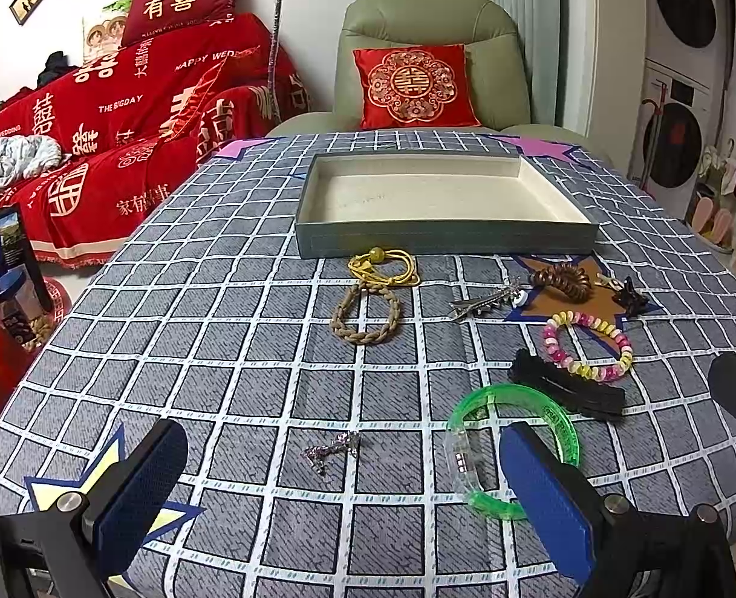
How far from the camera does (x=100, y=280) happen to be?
1.031 feet

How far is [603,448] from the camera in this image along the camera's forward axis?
6.86 inches

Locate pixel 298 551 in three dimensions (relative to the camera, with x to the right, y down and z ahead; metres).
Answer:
(-0.030, 0.115, 0.140)

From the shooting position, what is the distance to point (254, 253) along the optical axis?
0.342 meters

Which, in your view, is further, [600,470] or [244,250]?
[244,250]

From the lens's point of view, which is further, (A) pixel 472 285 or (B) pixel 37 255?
(B) pixel 37 255

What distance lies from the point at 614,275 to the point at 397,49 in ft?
4.120

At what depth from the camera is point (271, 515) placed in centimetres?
15.4

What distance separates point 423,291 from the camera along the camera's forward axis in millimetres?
289

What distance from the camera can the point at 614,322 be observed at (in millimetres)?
254

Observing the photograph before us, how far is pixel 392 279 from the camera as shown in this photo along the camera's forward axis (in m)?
0.290

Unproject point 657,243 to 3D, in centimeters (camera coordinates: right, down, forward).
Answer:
(36.9, -7.4, 36.5)

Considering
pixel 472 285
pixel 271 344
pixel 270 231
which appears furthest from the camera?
pixel 270 231

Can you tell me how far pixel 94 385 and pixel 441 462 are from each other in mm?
240

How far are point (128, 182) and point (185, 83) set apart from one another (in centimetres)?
66.4

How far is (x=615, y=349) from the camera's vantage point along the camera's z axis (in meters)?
0.233

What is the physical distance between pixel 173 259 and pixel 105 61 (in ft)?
6.502

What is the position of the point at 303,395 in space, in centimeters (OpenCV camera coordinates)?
(-3.8, 5.7, 21.3)

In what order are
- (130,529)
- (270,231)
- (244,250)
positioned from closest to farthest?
(130,529) < (244,250) < (270,231)

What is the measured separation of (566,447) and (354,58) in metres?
1.462

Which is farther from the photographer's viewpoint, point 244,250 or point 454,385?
point 244,250

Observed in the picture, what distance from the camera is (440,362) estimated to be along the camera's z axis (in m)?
0.230

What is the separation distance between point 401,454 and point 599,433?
0.122 m
